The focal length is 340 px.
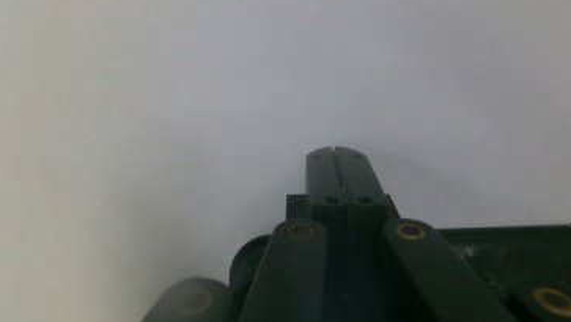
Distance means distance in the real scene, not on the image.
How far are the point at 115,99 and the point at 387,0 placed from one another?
0.112m

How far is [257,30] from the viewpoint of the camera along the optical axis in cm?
13.2

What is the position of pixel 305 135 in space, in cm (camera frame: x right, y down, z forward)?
(0.7, -0.9, 12.0)

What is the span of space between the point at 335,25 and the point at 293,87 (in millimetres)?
28

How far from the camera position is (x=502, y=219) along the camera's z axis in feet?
0.331

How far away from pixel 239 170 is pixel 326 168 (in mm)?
43

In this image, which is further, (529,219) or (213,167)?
(213,167)

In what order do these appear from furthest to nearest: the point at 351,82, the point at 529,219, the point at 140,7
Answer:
the point at 140,7 → the point at 351,82 → the point at 529,219

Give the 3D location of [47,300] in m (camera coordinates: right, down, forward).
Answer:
(-0.085, 0.050, 0.128)

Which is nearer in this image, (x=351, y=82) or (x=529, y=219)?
(x=529, y=219)

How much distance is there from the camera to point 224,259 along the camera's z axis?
0.378 feet

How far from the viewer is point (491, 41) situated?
0.112 metres

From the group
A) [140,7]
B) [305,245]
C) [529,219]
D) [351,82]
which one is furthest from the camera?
[140,7]

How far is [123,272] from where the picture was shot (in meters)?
0.124

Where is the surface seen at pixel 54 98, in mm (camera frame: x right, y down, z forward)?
(-96, -26, 146)

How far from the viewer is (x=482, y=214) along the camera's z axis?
0.102 meters

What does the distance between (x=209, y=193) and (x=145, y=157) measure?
30 mm

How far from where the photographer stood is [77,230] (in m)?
0.131

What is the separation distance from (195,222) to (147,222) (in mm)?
19

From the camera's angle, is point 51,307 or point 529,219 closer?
point 529,219

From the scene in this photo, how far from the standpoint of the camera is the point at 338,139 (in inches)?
4.60

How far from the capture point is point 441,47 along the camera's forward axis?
0.116 metres
